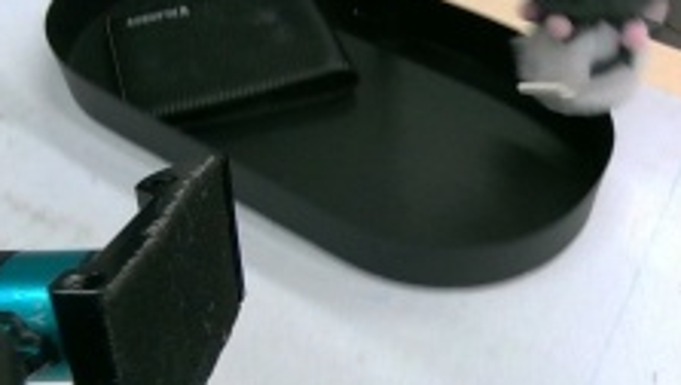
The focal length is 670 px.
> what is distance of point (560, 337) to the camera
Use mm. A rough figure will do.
250
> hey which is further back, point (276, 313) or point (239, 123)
point (239, 123)
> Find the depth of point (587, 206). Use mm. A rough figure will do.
269
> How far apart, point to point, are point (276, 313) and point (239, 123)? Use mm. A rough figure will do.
113
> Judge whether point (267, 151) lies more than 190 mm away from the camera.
yes
